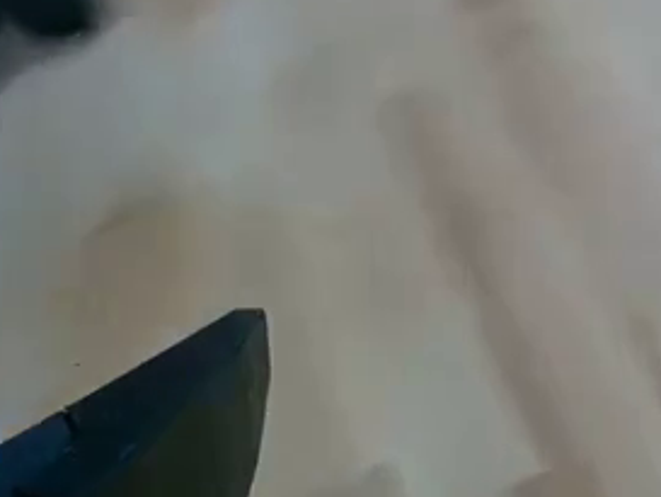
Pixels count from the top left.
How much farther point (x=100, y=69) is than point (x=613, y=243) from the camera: 8.7 cm.
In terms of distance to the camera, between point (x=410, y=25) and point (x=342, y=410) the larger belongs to point (x=410, y=25).
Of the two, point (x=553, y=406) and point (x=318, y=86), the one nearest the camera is point (x=553, y=406).
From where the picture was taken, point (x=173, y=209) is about 31.0 cm away.
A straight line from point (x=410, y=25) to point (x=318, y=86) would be 4.8 cm long.
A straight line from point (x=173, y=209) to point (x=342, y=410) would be 10.6 cm long.
